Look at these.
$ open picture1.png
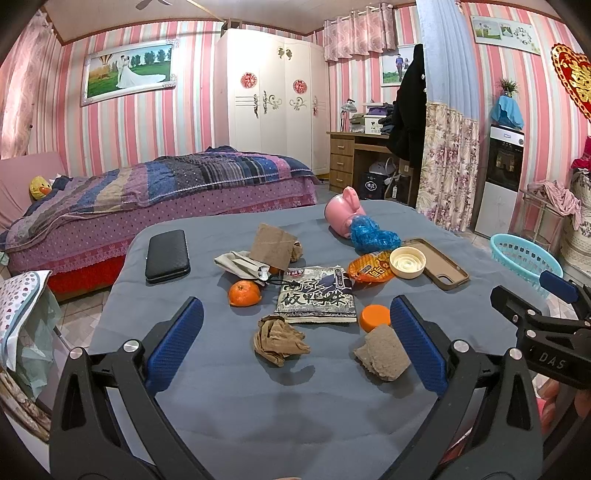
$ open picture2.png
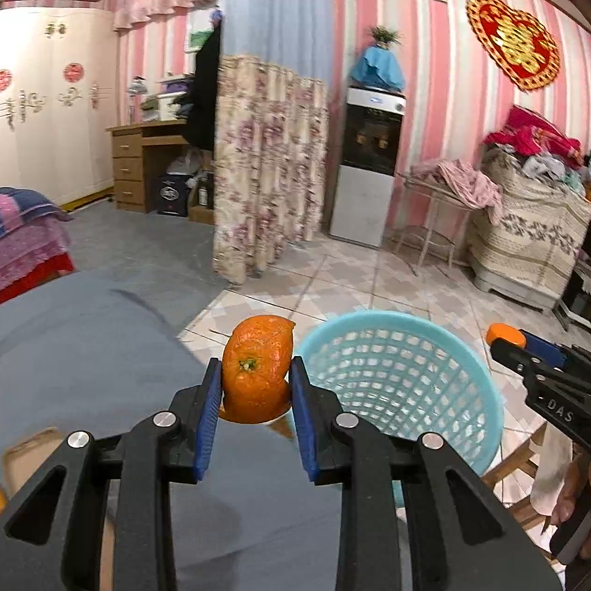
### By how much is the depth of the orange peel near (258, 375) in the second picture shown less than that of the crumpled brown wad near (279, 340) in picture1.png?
9.5 centimetres.

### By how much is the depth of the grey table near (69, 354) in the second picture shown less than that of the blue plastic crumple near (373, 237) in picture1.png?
11.5 centimetres.

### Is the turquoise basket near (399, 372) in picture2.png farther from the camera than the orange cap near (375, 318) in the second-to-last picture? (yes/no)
Yes.

